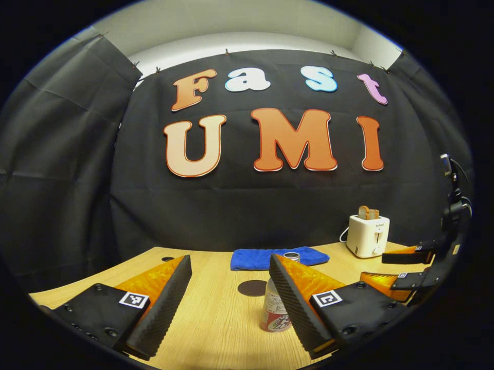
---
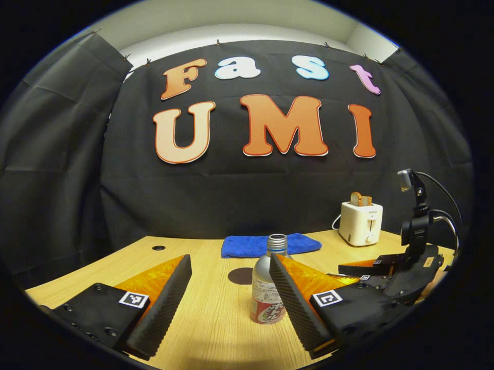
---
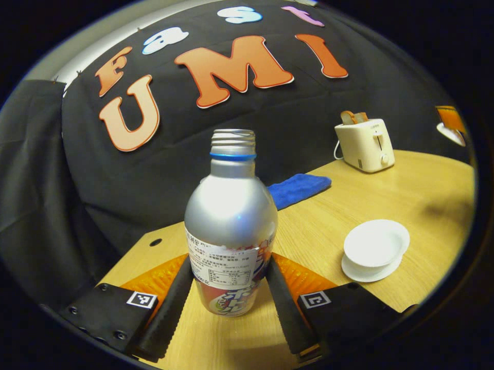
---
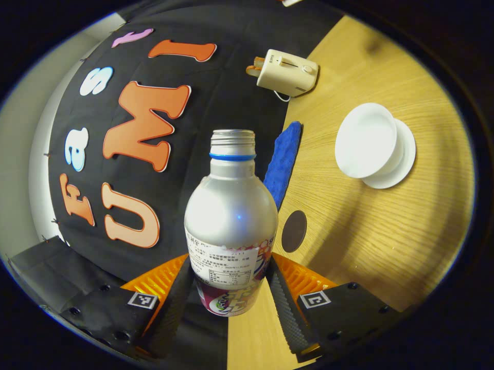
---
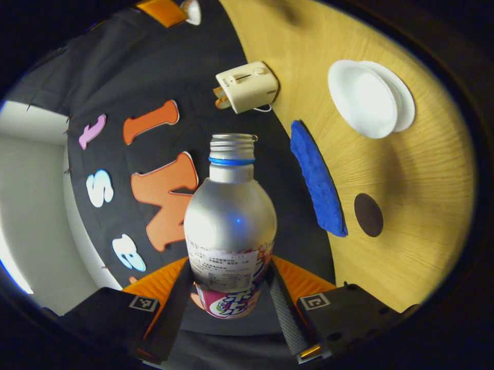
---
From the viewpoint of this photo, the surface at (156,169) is 22.1 inches away.
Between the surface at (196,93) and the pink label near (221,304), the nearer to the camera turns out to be the pink label near (221,304).
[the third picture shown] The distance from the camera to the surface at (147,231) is 22.4 inches.
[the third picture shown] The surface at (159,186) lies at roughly 20.4 inches from the camera.
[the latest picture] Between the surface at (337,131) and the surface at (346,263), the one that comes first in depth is the surface at (337,131).
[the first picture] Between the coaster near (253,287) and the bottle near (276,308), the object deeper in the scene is the coaster.
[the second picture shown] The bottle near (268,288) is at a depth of 6.8 inches.
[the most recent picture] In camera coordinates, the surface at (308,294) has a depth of 2.9 inches.
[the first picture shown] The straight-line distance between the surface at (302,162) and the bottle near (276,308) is 22.5 inches.
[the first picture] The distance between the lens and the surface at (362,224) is 18.0 inches.
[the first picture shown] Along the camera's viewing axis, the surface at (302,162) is 24.6 inches out.
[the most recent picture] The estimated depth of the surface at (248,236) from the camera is 3.4 inches.
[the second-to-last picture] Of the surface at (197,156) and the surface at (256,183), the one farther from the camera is the surface at (197,156).
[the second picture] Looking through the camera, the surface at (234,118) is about 24.4 inches away.
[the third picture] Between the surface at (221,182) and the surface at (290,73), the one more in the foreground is the surface at (221,182).
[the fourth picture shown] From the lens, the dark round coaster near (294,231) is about 11.2 inches away.
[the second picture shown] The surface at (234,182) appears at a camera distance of 24.2 inches.
